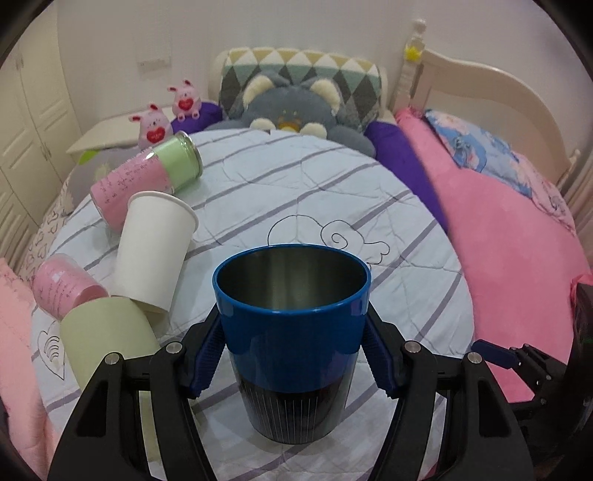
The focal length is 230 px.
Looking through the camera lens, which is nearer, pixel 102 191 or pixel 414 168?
pixel 102 191

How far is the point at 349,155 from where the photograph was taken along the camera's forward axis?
32.4 cm

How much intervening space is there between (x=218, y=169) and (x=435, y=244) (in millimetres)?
294

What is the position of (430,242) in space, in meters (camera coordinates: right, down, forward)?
(0.166, -0.001, 0.237)

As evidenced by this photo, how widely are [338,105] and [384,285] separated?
0.76 meters

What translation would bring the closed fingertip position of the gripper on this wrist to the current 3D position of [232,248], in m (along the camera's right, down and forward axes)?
(-0.057, -0.030, 0.086)

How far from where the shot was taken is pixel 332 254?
0.11 metres

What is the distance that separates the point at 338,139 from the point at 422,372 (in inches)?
30.14

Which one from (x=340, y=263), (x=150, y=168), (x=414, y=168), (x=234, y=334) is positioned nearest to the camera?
(x=234, y=334)

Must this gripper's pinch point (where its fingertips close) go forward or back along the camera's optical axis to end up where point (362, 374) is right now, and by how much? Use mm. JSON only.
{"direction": "forward", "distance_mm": 23}

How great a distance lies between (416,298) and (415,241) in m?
0.07

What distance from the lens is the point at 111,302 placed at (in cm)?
11.0

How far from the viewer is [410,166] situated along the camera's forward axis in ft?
1.95

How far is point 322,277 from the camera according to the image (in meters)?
0.12

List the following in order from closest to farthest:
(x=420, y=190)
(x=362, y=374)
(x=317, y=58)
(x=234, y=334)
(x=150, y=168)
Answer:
1. (x=234, y=334)
2. (x=362, y=374)
3. (x=150, y=168)
4. (x=420, y=190)
5. (x=317, y=58)

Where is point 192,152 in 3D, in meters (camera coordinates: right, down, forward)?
(-0.113, -0.104, 0.231)

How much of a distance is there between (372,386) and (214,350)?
133 millimetres

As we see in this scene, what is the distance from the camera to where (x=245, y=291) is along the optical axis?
0.372ft

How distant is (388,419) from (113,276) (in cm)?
24.3

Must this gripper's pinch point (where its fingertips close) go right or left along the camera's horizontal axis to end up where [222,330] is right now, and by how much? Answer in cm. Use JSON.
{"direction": "left", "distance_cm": 3.2}

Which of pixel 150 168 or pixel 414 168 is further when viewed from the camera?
pixel 414 168

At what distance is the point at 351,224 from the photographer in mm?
244

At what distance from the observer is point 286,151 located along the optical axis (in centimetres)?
31.9

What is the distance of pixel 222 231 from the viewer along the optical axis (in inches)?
9.00

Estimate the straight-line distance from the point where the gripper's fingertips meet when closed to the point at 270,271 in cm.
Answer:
2.5

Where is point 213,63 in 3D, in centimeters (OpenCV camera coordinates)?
(-33.7, -78.0, 72.0)

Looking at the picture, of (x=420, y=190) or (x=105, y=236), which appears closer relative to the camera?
(x=105, y=236)
